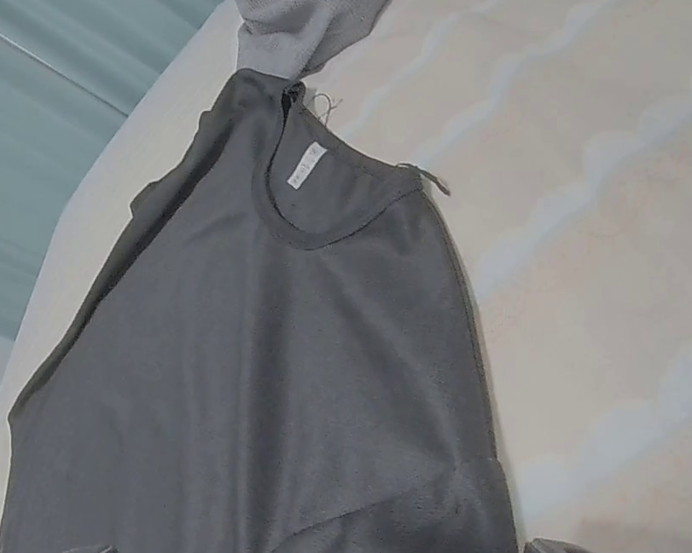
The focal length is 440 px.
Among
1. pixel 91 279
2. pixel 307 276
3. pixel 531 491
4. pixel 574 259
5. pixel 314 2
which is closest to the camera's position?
pixel 531 491

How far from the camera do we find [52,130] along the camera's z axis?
1494 mm

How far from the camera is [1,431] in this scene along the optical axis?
657 millimetres

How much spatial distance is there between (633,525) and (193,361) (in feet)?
0.794

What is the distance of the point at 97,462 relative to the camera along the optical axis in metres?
0.296

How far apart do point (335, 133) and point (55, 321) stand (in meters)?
0.614

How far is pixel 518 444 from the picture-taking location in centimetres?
12.4

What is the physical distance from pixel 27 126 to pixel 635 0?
193.2 cm

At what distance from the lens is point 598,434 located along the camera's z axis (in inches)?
4.35

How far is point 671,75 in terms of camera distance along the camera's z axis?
0.145 metres

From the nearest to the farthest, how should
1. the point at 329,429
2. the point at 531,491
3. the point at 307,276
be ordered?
the point at 531,491, the point at 329,429, the point at 307,276

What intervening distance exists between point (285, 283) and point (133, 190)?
50.5 centimetres

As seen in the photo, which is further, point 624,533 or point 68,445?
point 68,445

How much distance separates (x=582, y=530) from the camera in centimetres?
10.0

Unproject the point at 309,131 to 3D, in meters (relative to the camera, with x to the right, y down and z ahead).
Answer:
(-0.024, -0.100, 0.299)

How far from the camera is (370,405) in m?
0.161

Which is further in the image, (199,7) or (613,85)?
(199,7)

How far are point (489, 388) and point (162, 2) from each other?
165.8cm

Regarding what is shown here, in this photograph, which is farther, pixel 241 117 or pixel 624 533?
pixel 241 117

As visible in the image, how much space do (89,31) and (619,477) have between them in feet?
5.860

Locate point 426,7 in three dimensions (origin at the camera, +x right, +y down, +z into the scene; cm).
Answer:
(5.8, -19.0, 29.0)

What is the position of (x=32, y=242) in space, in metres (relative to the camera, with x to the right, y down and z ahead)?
(-1.468, -0.198, 1.798)

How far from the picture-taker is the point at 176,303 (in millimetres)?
316
